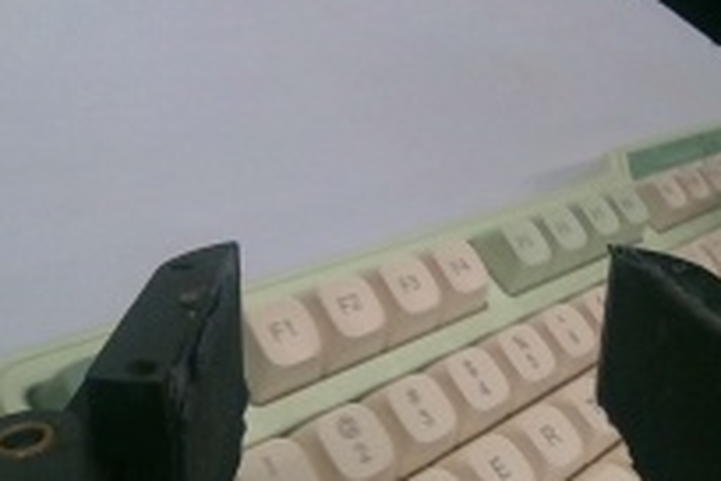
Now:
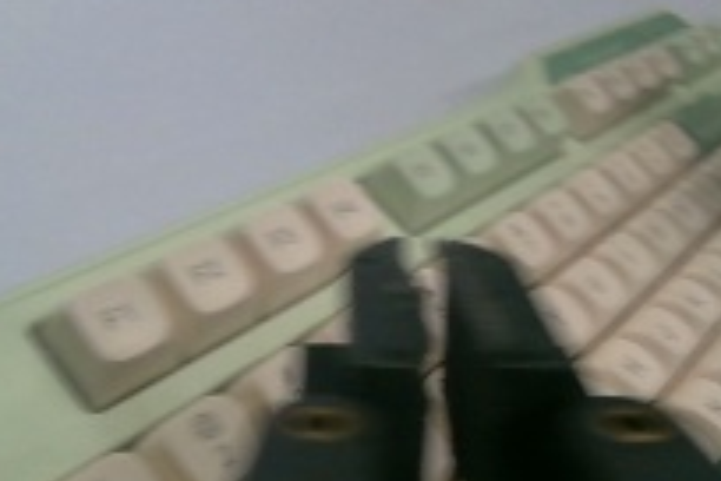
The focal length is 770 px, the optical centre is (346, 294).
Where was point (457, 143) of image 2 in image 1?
[554, 220]
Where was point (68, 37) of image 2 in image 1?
[215, 91]
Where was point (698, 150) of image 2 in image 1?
out of view
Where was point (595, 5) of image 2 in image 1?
[672, 108]
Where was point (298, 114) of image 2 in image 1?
[405, 180]
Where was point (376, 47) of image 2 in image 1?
[474, 127]
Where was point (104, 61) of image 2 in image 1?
[243, 116]
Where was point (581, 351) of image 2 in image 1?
hidden
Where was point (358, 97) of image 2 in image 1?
[457, 170]
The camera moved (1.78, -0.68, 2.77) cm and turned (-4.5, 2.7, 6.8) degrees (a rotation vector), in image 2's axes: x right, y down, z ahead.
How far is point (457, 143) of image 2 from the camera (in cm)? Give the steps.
Match in image 1: (554, 220)
Lens distortion: small
Corrected for the turn = (554, 220) rotated by (4.5, -2.7, -6.8) degrees = (504, 138)
Parallax in x = 504 − 457 = 47 px
Pixels from centre = 504 − 346 = 158 px
Depth = (focal length × move right − pixels from centre × move ahead) ÷ parallax = (770 × 1.78 − 158 × 2.77) ÷ 47 = (1370.6 − 437.66) ÷ 47 = 932.94 ÷ 47 = 19.8 cm
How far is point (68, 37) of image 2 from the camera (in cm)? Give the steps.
Match in image 1: (215, 91)
Lens distortion: small
Corrected for the turn = (215, 91) rotated by (4.5, -2.7, -6.8) degrees = (146, 42)
Parallax in x = 146 − 68 = 78 px
Pixels from centre = 146 − 346 = -200 px
Depth = (focal length × move right − pixels from centre × move ahead) ÷ parallax = (770 × 1.78 − (-200) × 2.77) ÷ 78 = (1370.6 − (-554)) ÷ 78 = 1924.6 ÷ 78 = 24.7 cm
